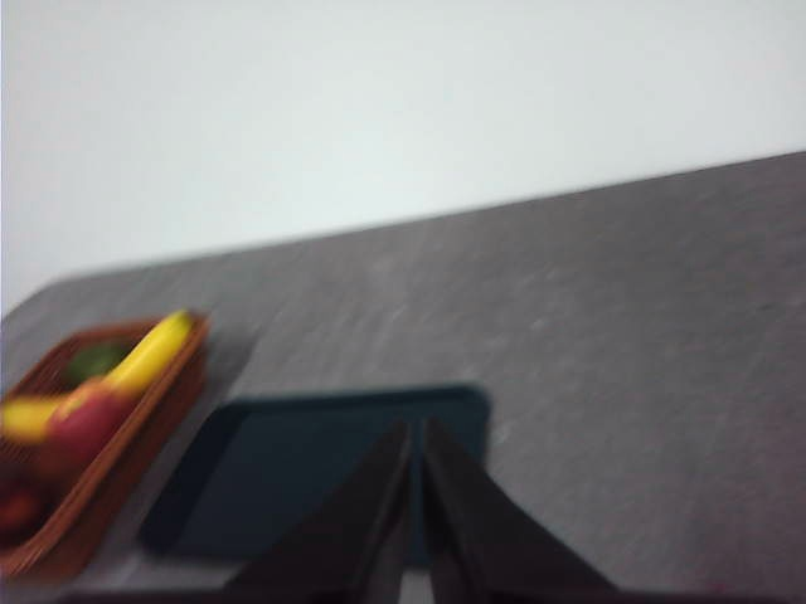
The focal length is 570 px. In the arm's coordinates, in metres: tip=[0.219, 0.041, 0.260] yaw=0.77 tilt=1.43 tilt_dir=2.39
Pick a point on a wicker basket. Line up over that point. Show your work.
Wicker basket: at (54, 554)
Going straight down, the gripper lands: below the image
Gap right in the image ≈ -0.324 m
Gap up in the image ≈ 0.165 m
Image right, in the arm's axes = (cos(yaw), sin(yaw)) = (cos(0.77), sin(0.77)) = (0.718, 0.696)
Image up, in the arm's axes = (-sin(yaw), cos(yaw)) = (-0.696, 0.718)
Move = gap right × image right + gap up × image up = -0.324 × (0.718, 0.696) + 0.165 × (-0.696, 0.718) = (-0.347, -0.107) m
New position = tip + move = (0.219, 0.041) + (-0.347, -0.107) = (-0.128, -0.066) m
Length of the move = √((-0.347)² + (-0.107)²) = 0.363 m
Lined up already (within 0.02 m)? 0.363 ≥ 0.02, so no
